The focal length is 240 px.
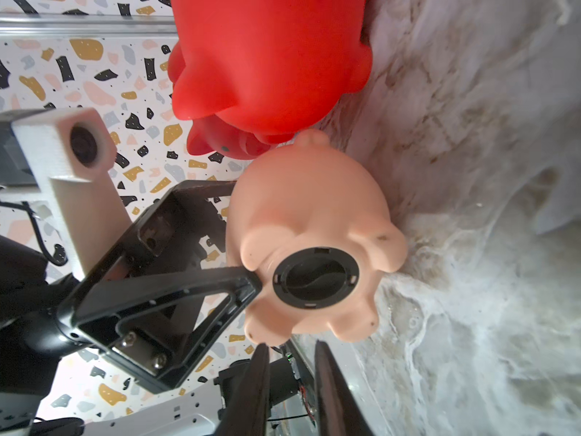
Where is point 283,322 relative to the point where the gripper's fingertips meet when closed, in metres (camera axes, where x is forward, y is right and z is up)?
(0.036, -0.005, -0.002)

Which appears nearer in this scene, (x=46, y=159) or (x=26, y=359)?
(x=46, y=159)

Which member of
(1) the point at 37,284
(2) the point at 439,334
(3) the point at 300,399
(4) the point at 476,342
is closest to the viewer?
(4) the point at 476,342

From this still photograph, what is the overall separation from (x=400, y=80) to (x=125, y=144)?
719 mm

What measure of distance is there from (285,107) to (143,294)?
106mm

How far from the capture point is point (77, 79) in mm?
594

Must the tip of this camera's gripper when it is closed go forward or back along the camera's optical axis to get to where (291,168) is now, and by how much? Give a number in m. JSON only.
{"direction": "forward", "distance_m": 0.027}

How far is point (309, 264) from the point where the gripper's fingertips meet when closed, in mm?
38

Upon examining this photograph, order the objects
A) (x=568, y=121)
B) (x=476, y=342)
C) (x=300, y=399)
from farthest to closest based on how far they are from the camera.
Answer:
1. (x=300, y=399)
2. (x=476, y=342)
3. (x=568, y=121)

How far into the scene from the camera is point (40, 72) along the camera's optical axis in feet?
1.87

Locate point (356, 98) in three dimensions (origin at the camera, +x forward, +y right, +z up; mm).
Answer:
(162, 44, 74)

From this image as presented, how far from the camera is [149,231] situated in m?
0.17

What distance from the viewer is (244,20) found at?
102 millimetres

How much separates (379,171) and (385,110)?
34mm

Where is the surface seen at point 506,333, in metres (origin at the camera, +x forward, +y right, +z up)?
(0.103, 0.091, -0.045)

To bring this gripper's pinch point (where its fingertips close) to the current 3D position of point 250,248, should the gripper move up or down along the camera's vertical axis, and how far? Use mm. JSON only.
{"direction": "up", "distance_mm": 38}

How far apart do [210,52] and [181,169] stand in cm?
64.1

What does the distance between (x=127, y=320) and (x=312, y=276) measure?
0.288 ft

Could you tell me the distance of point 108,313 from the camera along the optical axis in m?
0.11

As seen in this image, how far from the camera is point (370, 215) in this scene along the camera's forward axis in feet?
0.36

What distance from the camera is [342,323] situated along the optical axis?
13.6cm

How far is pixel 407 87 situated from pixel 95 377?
952mm

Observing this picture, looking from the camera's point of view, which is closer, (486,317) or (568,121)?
(568,121)

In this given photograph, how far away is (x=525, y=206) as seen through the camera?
88 mm

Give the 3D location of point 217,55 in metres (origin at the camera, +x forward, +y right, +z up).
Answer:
(0.110, -0.033, 0.068)

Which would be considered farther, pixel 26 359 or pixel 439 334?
pixel 26 359

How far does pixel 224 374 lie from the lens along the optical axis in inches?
17.03
